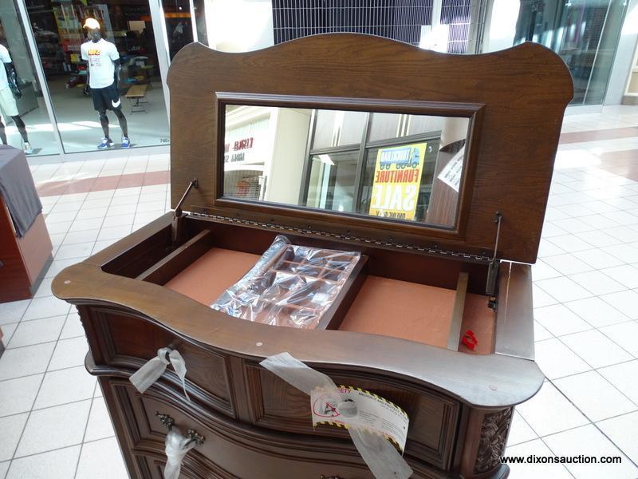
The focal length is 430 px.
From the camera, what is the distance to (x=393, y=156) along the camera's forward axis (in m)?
1.15

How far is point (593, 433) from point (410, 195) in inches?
57.3

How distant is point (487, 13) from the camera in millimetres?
6652

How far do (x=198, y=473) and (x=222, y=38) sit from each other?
19.2 ft

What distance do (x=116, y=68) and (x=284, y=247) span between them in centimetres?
582

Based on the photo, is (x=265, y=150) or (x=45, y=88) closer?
(x=265, y=150)

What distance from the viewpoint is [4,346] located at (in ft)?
7.87

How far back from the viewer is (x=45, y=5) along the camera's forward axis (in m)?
5.29

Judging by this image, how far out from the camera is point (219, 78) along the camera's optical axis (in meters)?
1.21

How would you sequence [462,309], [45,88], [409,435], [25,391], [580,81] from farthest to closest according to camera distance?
[580,81], [45,88], [25,391], [462,309], [409,435]

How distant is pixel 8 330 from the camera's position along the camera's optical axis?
8.32 feet

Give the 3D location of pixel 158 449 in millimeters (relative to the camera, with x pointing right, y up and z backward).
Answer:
(-448, -586, -1190)

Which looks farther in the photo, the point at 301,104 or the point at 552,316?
the point at 552,316

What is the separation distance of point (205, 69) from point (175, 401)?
2.94ft

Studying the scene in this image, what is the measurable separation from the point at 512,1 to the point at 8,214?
7224mm

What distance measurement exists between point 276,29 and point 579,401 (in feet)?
18.6

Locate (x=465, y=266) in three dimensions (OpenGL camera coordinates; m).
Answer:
(0.37, -0.07, -1.08)

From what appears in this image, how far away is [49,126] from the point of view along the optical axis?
19.5 feet

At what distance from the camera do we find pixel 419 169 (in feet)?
3.72

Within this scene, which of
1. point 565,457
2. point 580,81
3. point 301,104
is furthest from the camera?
point 580,81

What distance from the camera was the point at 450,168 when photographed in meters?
1.07

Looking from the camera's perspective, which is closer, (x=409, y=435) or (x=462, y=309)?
(x=409, y=435)

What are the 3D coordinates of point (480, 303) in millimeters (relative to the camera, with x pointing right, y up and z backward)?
(406, -161, -1072)
